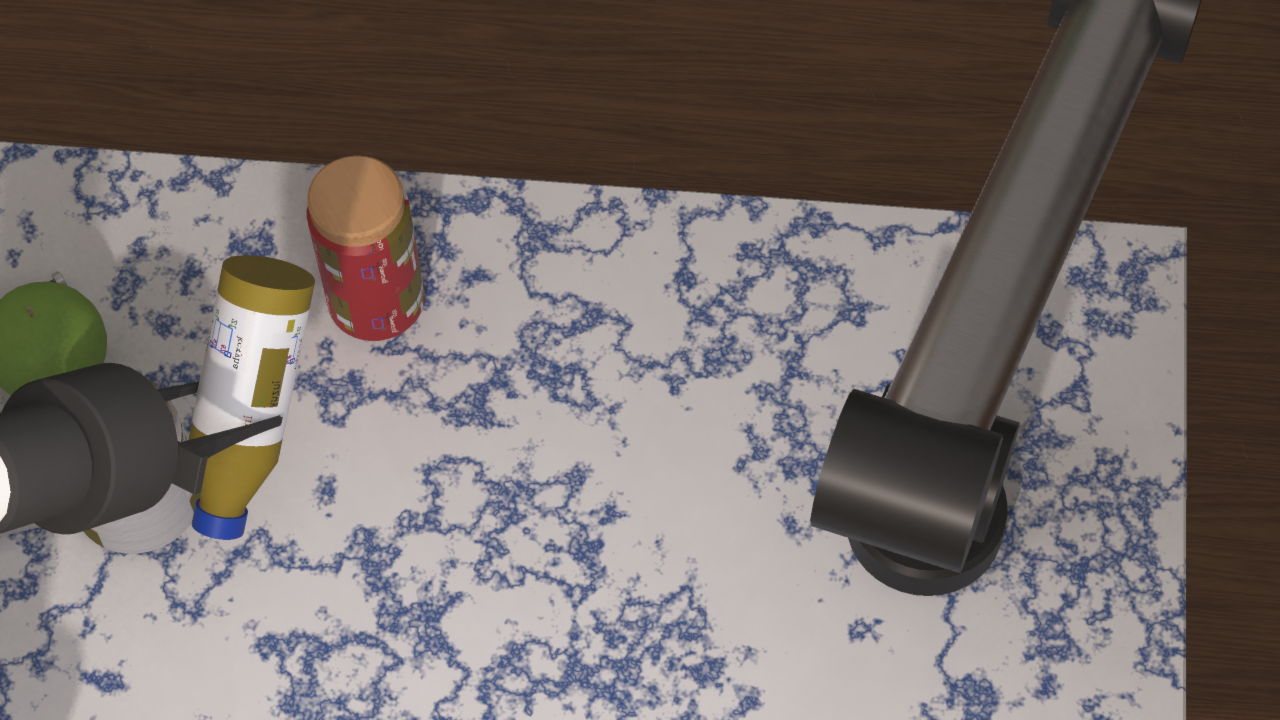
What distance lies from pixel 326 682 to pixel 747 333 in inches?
14.16

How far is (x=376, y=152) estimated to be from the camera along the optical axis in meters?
2.63

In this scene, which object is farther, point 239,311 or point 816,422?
point 816,422

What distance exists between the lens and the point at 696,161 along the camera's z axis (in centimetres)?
262.3

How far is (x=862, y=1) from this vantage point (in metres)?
2.71

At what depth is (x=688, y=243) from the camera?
1.85 meters

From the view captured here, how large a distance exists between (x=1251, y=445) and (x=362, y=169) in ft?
3.49

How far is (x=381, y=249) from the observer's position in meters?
1.72

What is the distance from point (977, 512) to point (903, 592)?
1.014 ft

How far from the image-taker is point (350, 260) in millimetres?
1720

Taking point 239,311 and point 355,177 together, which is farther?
point 355,177

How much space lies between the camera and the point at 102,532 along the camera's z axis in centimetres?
172.4

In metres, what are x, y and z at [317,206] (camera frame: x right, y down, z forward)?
(-0.199, -0.095, 1.708)

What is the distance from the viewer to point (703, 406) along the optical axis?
179.6 centimetres

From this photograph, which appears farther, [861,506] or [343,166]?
[343,166]

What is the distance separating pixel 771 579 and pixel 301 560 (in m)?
0.30

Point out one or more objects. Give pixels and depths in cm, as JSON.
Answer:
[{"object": "jar", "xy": [365, 248], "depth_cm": 171.3}]

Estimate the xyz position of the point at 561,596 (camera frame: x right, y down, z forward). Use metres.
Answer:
(-0.049, 0.149, 1.736)
